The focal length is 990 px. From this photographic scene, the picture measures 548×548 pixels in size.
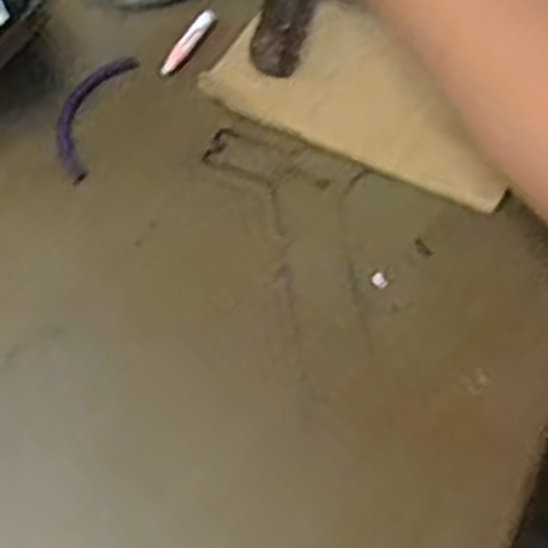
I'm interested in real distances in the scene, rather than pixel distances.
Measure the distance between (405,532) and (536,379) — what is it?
84 millimetres

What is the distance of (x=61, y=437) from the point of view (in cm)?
41.4

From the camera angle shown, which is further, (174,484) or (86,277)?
(86,277)

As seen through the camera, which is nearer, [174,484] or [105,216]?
[174,484]

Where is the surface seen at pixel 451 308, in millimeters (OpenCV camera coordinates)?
(76, 14, 447)

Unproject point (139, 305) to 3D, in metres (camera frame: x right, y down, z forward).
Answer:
(-0.062, 0.014, 0.451)

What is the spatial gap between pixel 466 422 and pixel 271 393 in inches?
3.13

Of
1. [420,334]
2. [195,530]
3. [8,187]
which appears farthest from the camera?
[8,187]

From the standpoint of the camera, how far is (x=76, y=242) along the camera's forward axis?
1.534ft

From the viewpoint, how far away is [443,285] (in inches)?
17.86

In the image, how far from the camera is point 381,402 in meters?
0.422

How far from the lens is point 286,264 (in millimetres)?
458

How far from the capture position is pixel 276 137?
1.640 ft

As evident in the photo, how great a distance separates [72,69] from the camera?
531mm

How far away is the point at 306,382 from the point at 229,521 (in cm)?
6.6

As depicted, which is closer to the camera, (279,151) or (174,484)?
(174,484)

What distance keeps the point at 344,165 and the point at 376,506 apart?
167 mm

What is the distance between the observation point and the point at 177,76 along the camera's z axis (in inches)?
20.33

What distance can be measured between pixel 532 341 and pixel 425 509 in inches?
3.44

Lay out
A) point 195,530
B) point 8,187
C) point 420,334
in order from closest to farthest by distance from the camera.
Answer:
point 195,530
point 420,334
point 8,187

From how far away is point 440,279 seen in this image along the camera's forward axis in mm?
455

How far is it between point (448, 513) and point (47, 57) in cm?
31.4

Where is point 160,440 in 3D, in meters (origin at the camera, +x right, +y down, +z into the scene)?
(-0.048, 0.070, 0.418)
